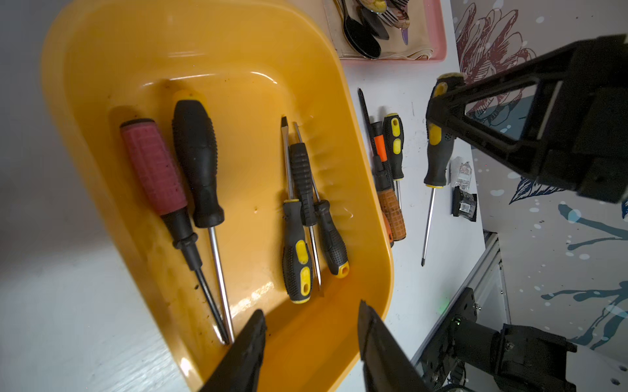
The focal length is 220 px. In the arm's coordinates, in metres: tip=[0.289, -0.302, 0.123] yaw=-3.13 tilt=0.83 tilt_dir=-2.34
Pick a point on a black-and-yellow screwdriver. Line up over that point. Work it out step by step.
Black-and-yellow screwdriver: pixel (438, 148)
Where the gripper would land: (233, 267)
Error right in the picture ≈ 0.107 m
Error up in the picture ≈ 0.084 m
Picture right, in the arm's axes = (cos(yaw), sin(yaw)) = (cos(-3.13), sin(-3.13)) = (-1.000, -0.012)
Picture up, in the arm's axes = (-sin(yaw), cos(yaw)) = (0.012, -1.000)
Move = error right * picture right + error up * picture up = 0.107 * (-1.000, -0.012) + 0.084 * (0.012, -1.000) = (-0.106, -0.085) m
Target = tip + move = (0.289, -0.302) + (-0.106, -0.085) = (0.183, -0.387) m
Distance to move = sqrt((-0.106)^2 + (-0.085)^2) = 0.136 m
Lined up before moving (within 0.02 m)? 0.136 >= 0.02, so no
